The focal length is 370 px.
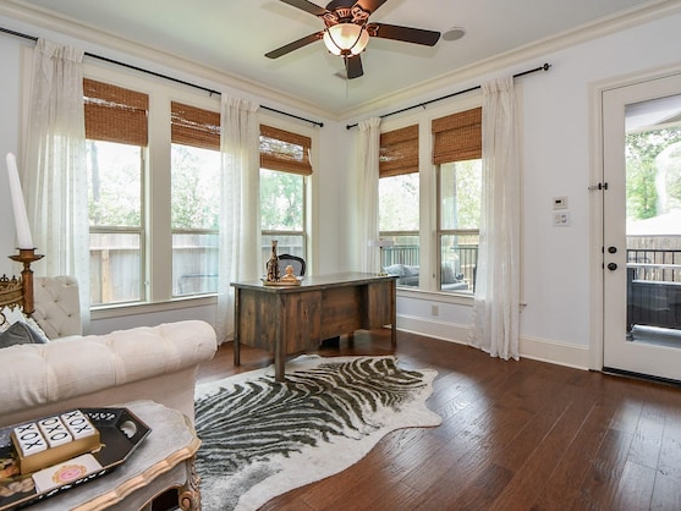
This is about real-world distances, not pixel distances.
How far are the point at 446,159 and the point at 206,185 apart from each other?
2.79 metres

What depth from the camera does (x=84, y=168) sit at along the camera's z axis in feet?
10.0

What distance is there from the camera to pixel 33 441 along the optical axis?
804 mm

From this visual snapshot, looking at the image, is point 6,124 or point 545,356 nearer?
point 6,124

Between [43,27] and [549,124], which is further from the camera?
[549,124]

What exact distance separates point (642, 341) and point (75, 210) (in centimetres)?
494

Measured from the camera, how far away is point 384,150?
4963 mm

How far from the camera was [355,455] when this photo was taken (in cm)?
198

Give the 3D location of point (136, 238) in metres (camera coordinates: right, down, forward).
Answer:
(-2.06, -0.17, 3.57)

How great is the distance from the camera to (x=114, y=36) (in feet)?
10.7

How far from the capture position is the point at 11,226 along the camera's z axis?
2818 mm

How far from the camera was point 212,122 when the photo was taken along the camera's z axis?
158 inches

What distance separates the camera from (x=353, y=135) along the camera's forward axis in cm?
536

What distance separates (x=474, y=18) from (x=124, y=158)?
11.3 ft

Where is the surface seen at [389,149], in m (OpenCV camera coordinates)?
(0.64, -1.41, 4.92)

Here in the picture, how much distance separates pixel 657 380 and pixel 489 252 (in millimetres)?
1657

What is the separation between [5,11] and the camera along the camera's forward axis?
2730mm

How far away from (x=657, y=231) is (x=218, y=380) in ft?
12.5

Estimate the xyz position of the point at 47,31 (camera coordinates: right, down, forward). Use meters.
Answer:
(-2.48, -1.89, 2.94)

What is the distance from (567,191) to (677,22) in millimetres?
1441

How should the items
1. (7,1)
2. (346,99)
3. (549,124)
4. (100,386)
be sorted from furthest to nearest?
(346,99)
(549,124)
(7,1)
(100,386)

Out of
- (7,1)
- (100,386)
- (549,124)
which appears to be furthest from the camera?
(549,124)

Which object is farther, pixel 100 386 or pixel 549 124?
pixel 549 124
